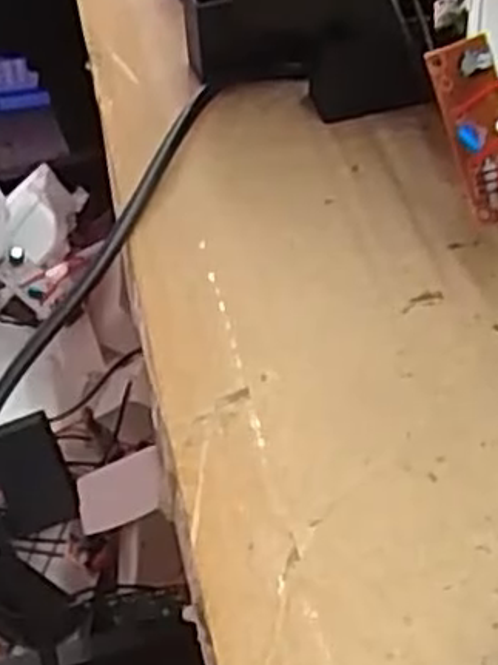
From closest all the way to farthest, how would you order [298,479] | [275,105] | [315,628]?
[315,628]
[298,479]
[275,105]

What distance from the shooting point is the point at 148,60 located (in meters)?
0.344

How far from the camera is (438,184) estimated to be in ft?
0.970

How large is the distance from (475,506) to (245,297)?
8.4 centimetres

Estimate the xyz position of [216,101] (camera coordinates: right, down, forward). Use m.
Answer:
(-0.010, -0.073, 0.326)

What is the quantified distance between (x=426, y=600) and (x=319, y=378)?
0.064 meters

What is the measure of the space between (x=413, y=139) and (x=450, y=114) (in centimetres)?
5.4

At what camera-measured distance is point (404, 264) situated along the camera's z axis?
272 mm

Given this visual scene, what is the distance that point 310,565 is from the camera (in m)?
0.214

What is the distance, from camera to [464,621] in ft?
0.668

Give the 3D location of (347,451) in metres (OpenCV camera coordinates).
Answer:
(0.023, 0.027, 0.233)

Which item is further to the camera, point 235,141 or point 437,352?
point 235,141

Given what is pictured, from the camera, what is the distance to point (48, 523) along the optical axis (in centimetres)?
45.9

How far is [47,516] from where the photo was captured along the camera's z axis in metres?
0.459

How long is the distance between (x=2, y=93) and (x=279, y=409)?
61.25 inches

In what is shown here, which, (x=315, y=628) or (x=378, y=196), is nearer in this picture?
(x=315, y=628)

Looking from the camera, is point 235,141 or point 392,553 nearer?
point 392,553

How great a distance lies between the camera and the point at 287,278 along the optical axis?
271 mm

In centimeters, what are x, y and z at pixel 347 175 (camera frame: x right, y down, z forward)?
(2.9, -4.6, 30.0)

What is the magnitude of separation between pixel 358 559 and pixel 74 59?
2.153ft

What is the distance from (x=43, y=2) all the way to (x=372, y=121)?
1.716 feet

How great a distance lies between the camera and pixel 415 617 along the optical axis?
20.4 centimetres

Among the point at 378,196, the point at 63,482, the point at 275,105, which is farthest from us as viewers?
the point at 63,482
